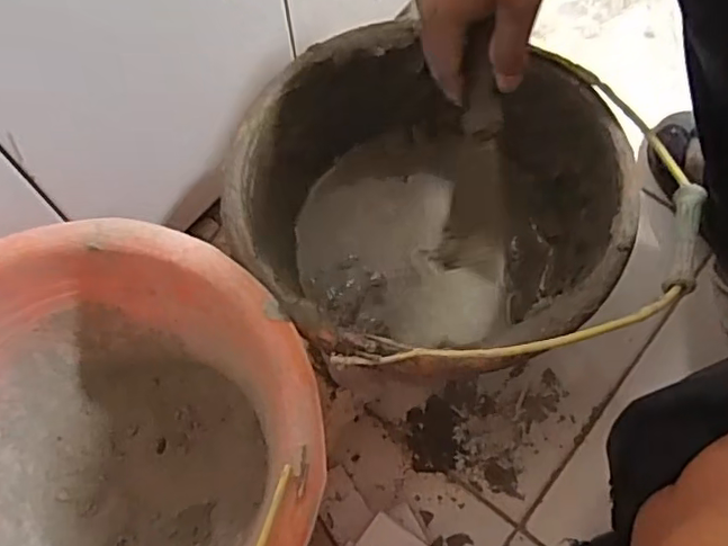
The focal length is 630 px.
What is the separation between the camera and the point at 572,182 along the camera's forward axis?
1.617ft

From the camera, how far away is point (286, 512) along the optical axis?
0.345m

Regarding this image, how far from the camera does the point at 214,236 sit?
645 millimetres

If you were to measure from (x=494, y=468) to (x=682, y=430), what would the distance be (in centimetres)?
33.6

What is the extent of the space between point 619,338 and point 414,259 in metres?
0.216

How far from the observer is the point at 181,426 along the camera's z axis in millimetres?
545

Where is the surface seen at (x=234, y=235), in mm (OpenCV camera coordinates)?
(-86, -23, 429)

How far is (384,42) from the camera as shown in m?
0.498

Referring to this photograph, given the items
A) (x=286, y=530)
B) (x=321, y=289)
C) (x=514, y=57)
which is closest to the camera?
(x=286, y=530)

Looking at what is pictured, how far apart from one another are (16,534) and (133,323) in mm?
183

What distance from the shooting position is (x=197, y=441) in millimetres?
538

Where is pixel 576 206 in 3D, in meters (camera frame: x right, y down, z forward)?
(0.163, -0.049, 0.489)

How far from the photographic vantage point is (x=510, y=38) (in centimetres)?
37.0

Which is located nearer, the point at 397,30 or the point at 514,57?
the point at 514,57

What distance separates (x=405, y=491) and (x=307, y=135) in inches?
12.20

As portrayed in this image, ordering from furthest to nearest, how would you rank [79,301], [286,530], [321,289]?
[321,289] → [79,301] → [286,530]

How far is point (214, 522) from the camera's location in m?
0.497

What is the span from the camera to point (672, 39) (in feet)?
2.425

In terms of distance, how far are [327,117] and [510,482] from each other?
34.4cm

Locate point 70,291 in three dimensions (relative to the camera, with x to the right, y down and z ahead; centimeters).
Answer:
(-20.5, 1.4, 44.8)

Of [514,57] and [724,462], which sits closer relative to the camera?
[724,462]

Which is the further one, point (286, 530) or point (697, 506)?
point (286, 530)

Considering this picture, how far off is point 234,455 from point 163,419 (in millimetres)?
76
